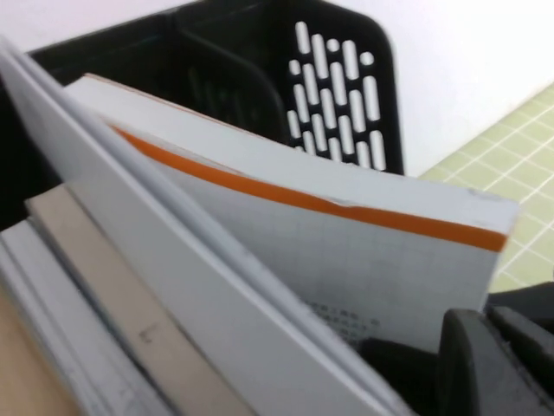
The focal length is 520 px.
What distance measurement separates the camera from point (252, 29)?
34.1cm

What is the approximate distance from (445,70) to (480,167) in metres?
0.177

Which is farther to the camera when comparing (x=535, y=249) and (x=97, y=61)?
(x=535, y=249)

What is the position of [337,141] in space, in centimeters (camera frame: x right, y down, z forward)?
(4.2, -5.1, 37.7)

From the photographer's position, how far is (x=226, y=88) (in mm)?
289

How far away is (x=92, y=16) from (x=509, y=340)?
11.42 inches

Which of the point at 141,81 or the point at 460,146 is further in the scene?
the point at 460,146

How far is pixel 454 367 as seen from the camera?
102 mm

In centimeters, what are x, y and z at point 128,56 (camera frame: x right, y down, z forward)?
(-8.5, -8.8, 30.0)

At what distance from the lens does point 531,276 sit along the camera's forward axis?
56.7cm

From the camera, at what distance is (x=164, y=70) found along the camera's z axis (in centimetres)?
31.7

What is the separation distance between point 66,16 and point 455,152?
0.592 metres

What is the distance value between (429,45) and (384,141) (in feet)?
0.895

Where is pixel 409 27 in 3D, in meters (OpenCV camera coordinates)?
(0.127, -0.181, 0.518)

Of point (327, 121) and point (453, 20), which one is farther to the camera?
point (453, 20)

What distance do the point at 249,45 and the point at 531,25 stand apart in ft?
1.755

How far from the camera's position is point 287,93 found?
1.242ft

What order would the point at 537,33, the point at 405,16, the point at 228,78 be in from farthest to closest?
the point at 537,33 → the point at 405,16 → the point at 228,78

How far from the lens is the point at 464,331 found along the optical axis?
101 millimetres

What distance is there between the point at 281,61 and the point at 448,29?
0.954 feet

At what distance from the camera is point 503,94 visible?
0.767m

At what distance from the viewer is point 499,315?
4.30 inches

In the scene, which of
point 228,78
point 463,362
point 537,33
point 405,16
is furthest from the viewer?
point 537,33
